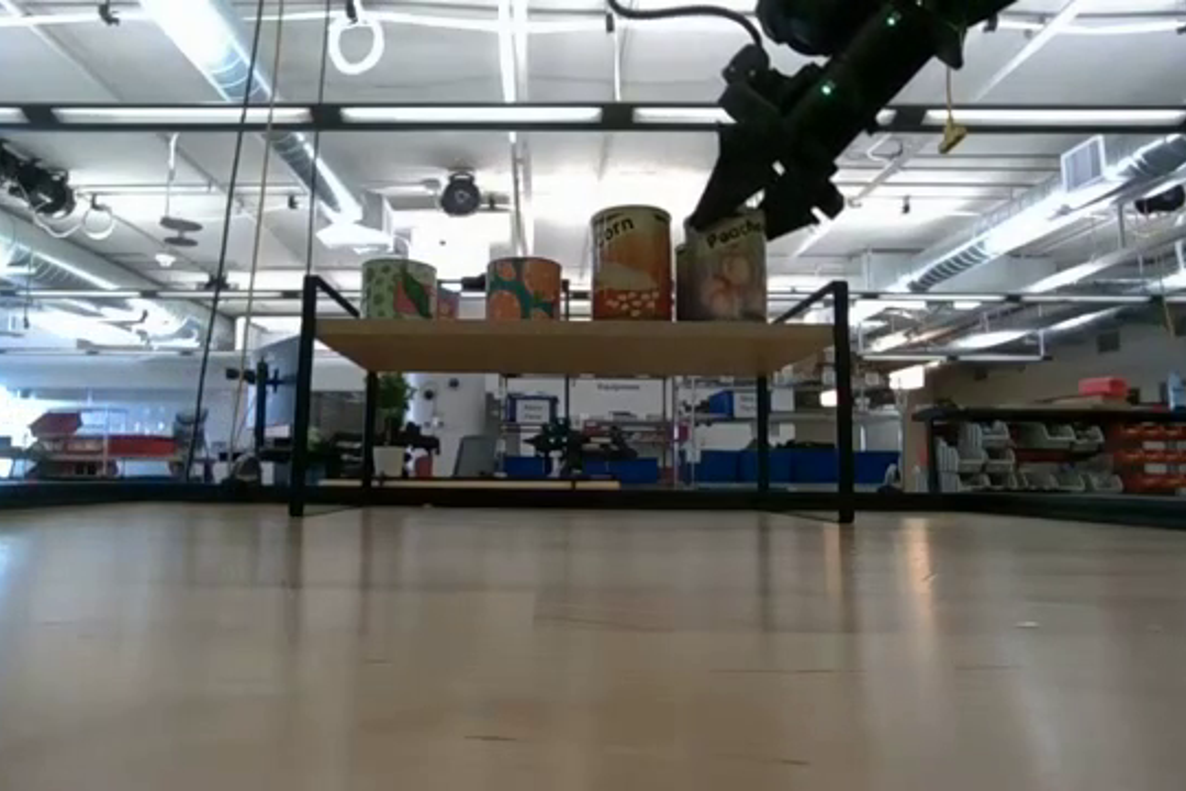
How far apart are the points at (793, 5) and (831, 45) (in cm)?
4.2
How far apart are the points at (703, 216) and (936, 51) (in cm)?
19.6
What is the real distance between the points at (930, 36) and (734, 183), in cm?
16.3
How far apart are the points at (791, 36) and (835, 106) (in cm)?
8.6
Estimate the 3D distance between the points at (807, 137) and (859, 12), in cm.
10.7
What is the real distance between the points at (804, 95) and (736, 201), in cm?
9.4
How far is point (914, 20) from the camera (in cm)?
50.5
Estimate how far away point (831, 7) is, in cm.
53.4
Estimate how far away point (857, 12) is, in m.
0.544
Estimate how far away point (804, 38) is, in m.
0.559
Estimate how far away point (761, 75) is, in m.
0.555
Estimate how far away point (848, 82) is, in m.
0.524
